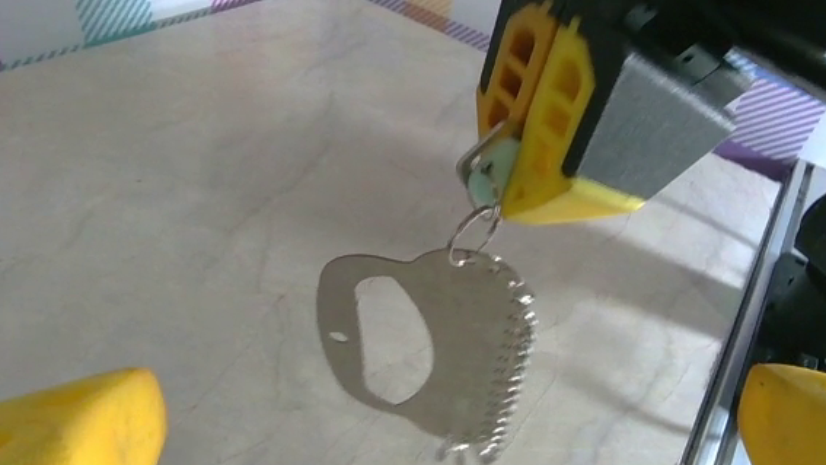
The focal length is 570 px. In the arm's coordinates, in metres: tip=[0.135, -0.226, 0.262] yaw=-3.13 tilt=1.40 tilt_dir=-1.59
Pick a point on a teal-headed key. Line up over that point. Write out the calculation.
Teal-headed key: pixel (493, 175)
Going straight down, the gripper lands: below the image
Error right in the image ≈ 0.015 m
Error up in the image ≈ 0.080 m
Image right, in the arm's axes = (cos(yaw), sin(yaw)) = (cos(-3.13), sin(-3.13)) = (-1.000, -0.012)
Image up, in the arm's axes = (-sin(yaw), cos(yaw)) = (0.012, -1.000)
Move = error right * image right + error up * image up = 0.015 * (-1.000, -0.012) + 0.080 * (0.012, -1.000) = (-0.014, -0.080) m
Target = tip + move = (0.135, -0.226) + (-0.014, -0.080) = (0.121, -0.306) m
Length of the move = sqrt((-0.014)^2 + (-0.080)^2) = 0.081 m
Lined up already (within 0.02 m)? 0.081 >= 0.02, so no
